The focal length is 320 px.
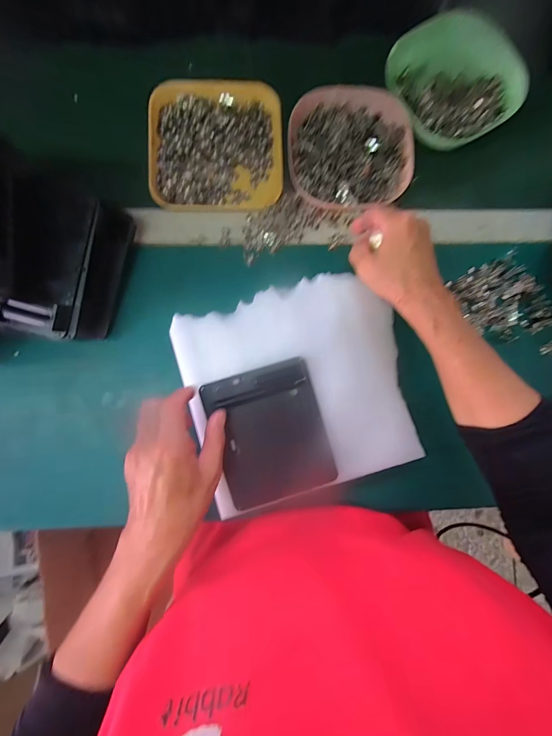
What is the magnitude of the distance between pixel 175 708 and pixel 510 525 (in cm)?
27.9

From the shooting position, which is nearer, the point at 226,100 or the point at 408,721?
the point at 408,721

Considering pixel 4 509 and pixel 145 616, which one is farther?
pixel 4 509

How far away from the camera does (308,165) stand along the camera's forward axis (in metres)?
0.348

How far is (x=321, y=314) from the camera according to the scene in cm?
34.7

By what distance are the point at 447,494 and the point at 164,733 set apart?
1.013 ft

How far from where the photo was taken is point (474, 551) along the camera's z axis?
0.407 metres

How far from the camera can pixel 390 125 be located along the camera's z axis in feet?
1.176

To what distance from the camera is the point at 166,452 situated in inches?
9.47

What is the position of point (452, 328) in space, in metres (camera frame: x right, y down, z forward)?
(0.160, -0.036, 0.286)

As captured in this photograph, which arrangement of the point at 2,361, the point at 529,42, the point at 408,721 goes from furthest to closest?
the point at 529,42
the point at 2,361
the point at 408,721

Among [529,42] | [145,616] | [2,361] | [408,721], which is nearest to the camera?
[408,721]

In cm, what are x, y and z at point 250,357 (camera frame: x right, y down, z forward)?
(-2.7, -1.1, 34.4)

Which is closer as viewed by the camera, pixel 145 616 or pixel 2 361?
pixel 145 616

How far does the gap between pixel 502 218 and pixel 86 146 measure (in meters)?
0.567

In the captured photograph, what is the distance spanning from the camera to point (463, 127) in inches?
14.48

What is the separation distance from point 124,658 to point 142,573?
63 mm

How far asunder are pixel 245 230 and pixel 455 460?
343 millimetres

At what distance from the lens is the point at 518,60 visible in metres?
0.362

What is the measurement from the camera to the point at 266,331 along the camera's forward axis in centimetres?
34.7

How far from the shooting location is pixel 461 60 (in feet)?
1.222

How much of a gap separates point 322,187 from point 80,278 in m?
0.267

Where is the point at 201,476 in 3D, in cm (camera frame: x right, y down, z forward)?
(-6.1, 8.9, 25.9)
